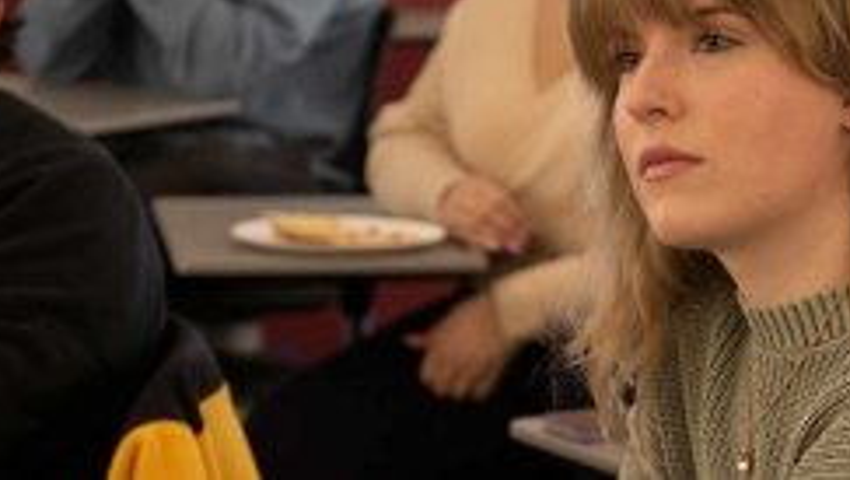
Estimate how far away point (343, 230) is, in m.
3.412
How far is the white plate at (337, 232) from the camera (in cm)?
342.5
